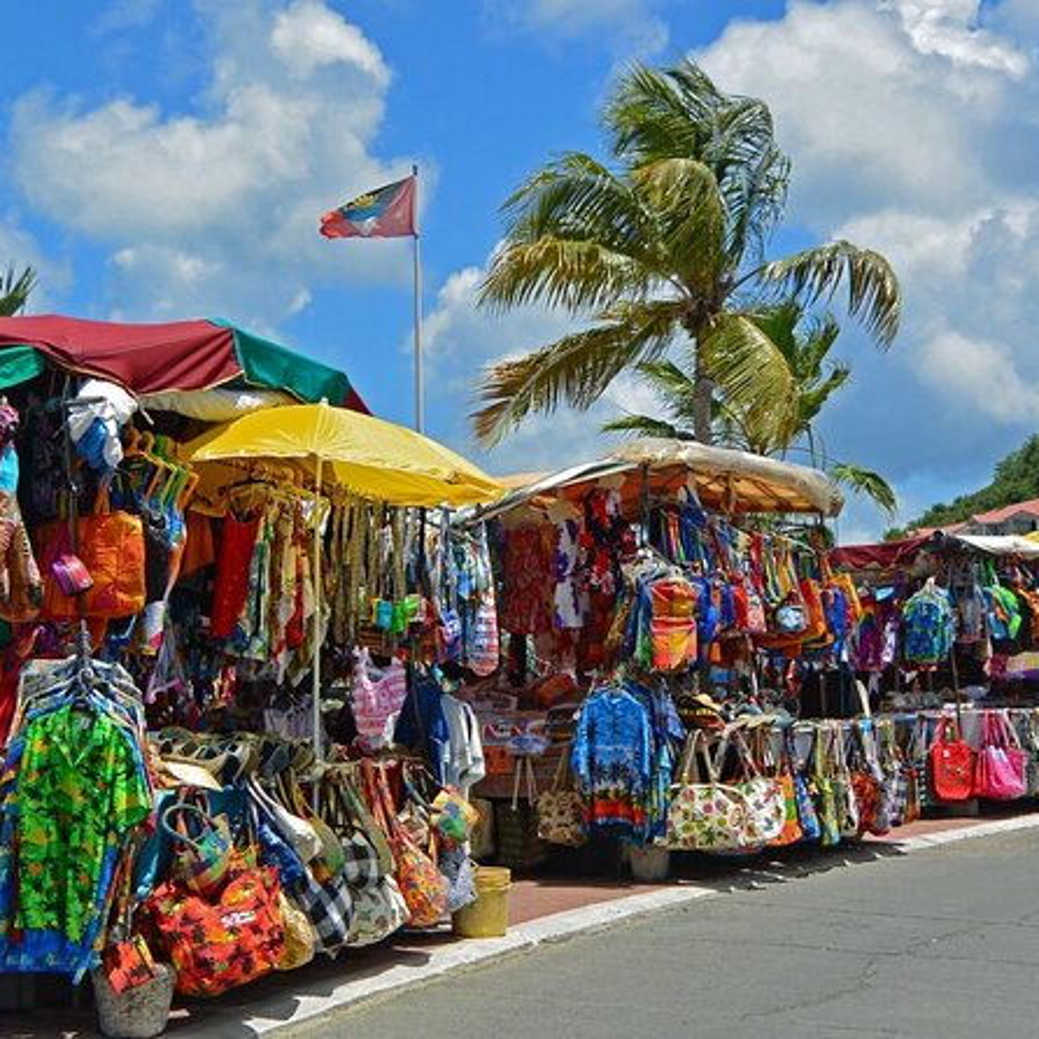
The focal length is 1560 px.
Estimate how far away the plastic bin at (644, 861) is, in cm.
1153.1
